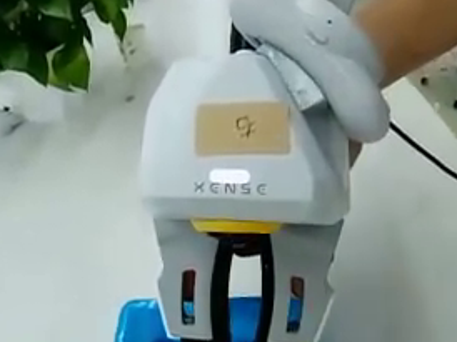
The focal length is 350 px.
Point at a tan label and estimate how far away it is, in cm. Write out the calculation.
Pixel: (256, 127)
Edges: (195, 129), (288, 127)
Size in pixels = √((288 - 195)² + (129 - 127)²) = 93 px
Actual size ≈ 2.5 cm
Depth = focal length × actual size / size in pixels = 350 × 2.5 / 93 = 9.4 cm
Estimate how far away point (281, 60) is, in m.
0.097
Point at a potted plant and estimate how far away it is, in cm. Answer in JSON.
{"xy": [25, 10], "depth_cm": 33.7}
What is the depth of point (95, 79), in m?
0.660
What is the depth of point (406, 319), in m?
0.247
